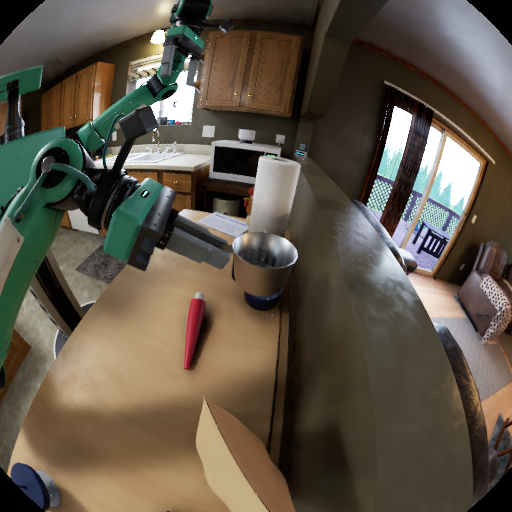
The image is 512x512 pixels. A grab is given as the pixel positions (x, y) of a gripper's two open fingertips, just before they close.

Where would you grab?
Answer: [[181, 328], [206, 332]]

